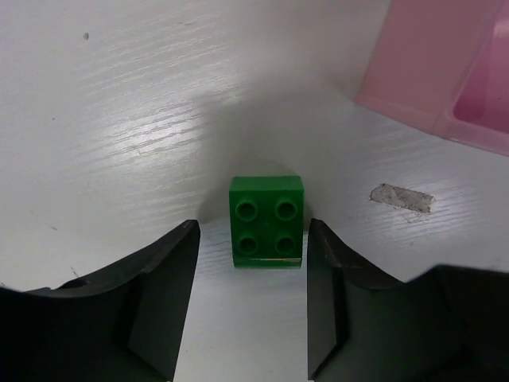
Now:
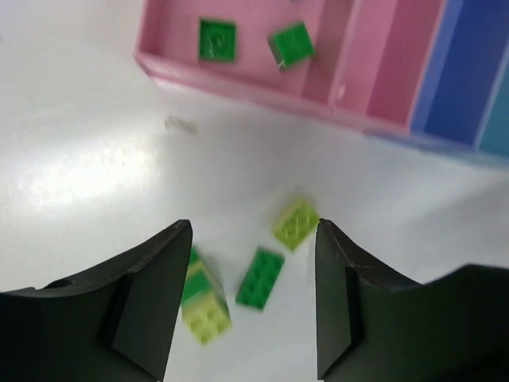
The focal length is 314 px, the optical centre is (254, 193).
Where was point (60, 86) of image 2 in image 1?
[187, 122]
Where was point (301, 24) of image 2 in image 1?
out of view
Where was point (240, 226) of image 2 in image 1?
hidden
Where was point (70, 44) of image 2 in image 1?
[209, 37]
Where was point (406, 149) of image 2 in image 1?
out of view
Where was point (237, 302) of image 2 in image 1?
out of view
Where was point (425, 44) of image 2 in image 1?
out of view
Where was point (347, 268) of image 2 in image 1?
on the gripper
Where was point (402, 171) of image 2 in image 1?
out of view
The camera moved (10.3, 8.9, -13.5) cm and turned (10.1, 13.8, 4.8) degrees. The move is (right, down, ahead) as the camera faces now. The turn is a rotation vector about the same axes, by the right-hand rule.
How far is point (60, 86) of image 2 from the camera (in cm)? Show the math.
Same point in image 1: (187, 122)
Lens distortion: small
With the camera's turn undone = (187, 122) rotated by (-10.1, -13.8, -4.8) degrees = (101, 185)
Parallax in y = 185 - 86 = 99 px
Pixels from centre = 185 - 193 = -8 px
Depth = (focal length × move down - pixels from centre × move ahead) / parallax = (314 × 8.9 - (-8) × (-13.5)) / 99 = (2794.6 - 108) / 99 = 2686.6 / 99 = 27.1 cm
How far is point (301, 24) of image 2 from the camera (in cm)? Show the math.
Same point in image 1: out of view, so can't triangulate
Depth ≈ 27.7 cm
